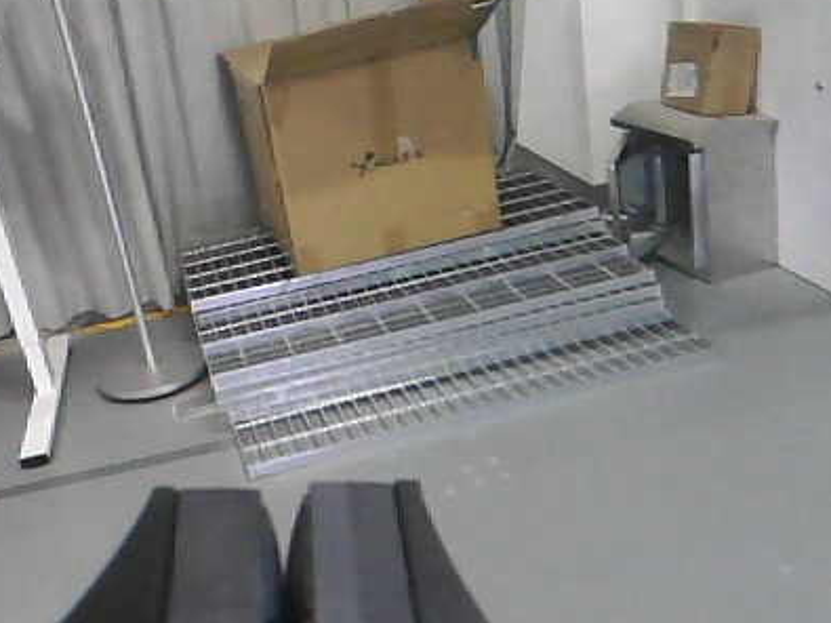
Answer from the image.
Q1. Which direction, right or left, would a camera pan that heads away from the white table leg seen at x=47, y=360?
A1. right

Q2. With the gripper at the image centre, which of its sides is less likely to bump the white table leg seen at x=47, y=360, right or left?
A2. right

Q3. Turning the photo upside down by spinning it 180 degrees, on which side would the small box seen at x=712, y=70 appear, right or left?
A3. left

